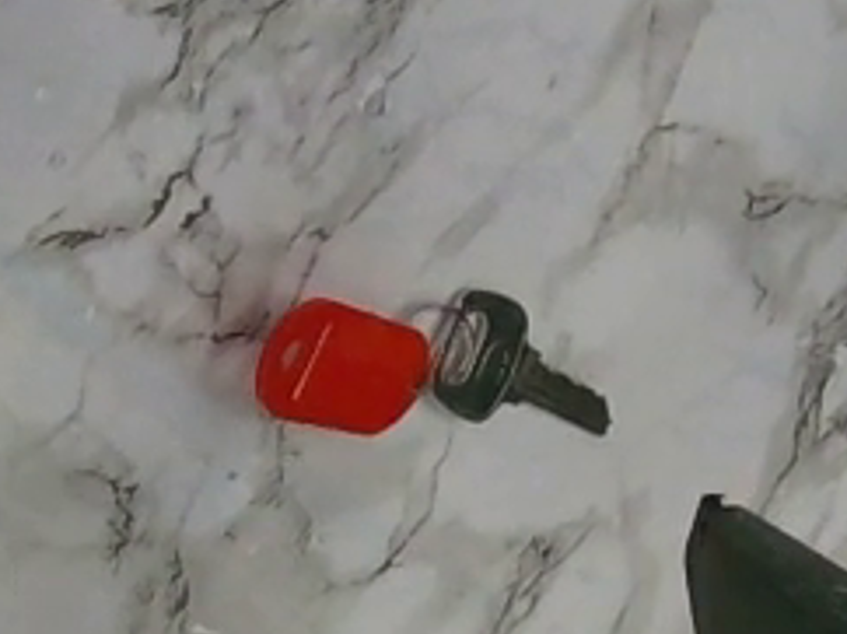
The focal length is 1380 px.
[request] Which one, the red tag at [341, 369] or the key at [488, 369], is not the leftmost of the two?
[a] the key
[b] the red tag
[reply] a
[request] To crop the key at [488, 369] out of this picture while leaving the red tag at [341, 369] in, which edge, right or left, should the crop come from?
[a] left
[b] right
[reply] b
